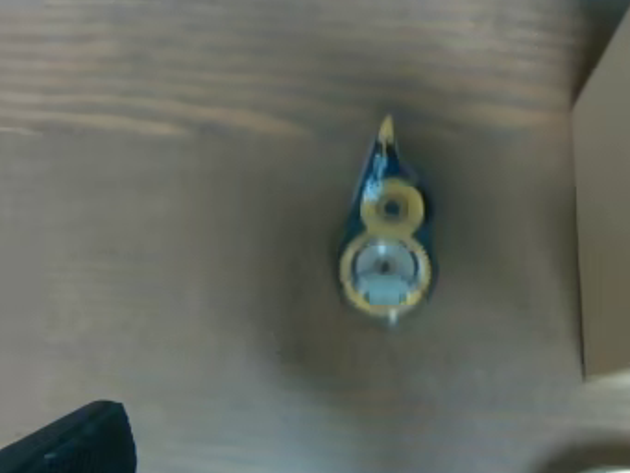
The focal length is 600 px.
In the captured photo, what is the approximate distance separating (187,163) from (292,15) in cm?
9.7

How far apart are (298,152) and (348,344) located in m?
0.096

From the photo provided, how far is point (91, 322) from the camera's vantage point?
28.2 centimetres

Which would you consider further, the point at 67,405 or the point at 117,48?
the point at 117,48

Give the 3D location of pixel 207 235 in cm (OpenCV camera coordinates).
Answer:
(-4.8, -0.1, 28.8)

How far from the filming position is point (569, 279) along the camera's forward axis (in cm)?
26.4

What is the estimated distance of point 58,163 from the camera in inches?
12.08

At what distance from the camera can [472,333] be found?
262 mm

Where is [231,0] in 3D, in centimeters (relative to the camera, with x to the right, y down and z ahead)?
(-4.3, -12.5, 32.5)

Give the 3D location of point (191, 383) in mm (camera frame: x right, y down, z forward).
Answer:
(-52, 63, 269)

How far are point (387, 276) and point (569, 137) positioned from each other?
4.63 inches

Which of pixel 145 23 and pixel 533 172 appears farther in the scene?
pixel 145 23

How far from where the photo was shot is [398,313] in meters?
0.268

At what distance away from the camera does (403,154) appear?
29.0cm

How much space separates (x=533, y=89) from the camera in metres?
0.293

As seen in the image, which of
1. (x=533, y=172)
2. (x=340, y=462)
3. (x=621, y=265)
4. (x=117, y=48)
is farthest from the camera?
(x=117, y=48)

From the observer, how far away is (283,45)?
1.031ft

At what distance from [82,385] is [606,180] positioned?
23.7 cm

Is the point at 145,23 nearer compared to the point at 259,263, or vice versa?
the point at 259,263

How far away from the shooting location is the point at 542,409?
0.249 m

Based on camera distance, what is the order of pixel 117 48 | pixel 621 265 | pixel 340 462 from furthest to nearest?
pixel 117 48 → pixel 340 462 → pixel 621 265

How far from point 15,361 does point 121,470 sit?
0.206 meters

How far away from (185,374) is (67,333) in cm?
5.6
